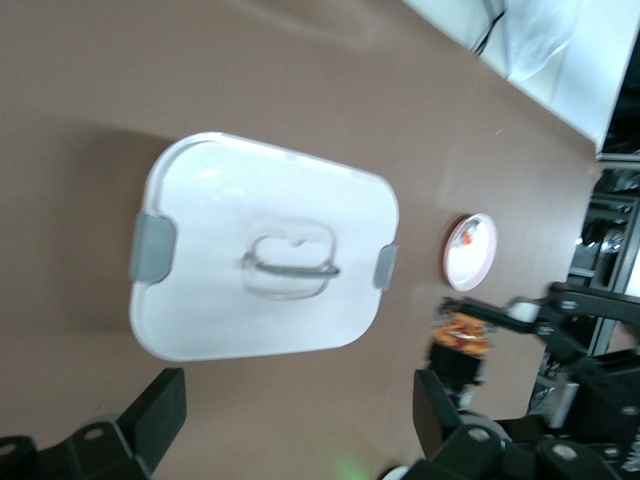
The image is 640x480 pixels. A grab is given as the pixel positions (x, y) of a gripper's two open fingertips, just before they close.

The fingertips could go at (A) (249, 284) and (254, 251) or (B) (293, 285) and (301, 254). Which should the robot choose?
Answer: B

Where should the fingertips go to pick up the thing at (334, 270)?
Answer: [[297, 280], [302, 258]]

